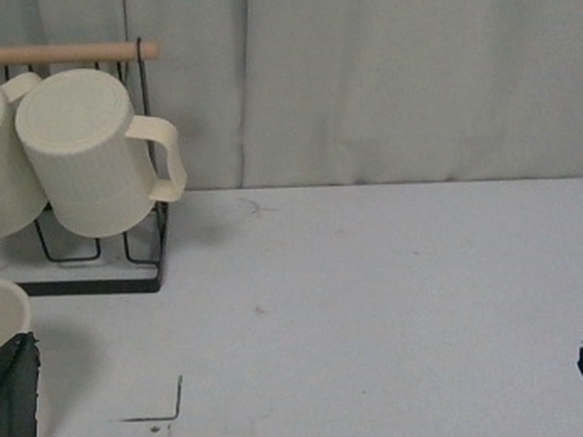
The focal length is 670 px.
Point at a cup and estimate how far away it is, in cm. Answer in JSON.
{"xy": [82, 133], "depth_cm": 41.3}
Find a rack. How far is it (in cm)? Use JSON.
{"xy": [52, 262], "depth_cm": 53.4}
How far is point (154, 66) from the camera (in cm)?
54.7
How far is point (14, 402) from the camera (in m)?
0.088
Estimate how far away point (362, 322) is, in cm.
48.1
